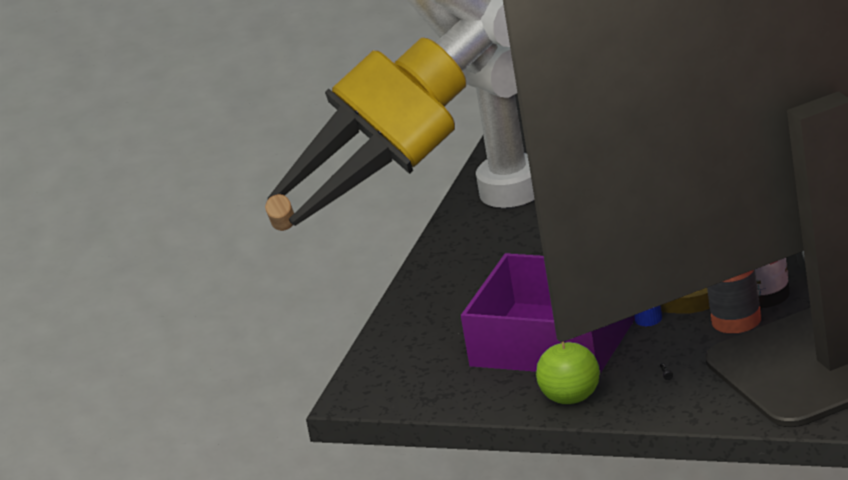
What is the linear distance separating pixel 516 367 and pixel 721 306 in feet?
0.683

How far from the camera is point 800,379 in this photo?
3395 millimetres

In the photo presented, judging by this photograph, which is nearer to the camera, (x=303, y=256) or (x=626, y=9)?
(x=626, y=9)

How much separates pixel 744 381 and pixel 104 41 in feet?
10.764

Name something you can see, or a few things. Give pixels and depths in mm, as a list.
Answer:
- cylinder [279, 212]: 3594 mm

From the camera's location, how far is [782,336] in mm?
3468

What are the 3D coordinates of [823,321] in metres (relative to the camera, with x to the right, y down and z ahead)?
(0.375, 0.077, 3.375)

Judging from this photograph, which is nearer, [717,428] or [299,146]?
[717,428]

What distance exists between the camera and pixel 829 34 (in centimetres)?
328.0

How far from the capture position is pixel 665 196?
3.273 m

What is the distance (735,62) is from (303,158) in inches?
21.86

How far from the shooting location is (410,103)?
3.621 m

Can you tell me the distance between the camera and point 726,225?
3315 mm

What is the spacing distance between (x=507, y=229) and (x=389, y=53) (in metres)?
2.565

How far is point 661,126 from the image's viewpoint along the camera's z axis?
3241 millimetres

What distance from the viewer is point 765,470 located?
16.291 feet

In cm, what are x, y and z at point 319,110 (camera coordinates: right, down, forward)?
(-17.9, -22.1, 614.8)

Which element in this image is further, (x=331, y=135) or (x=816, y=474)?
(x=816, y=474)
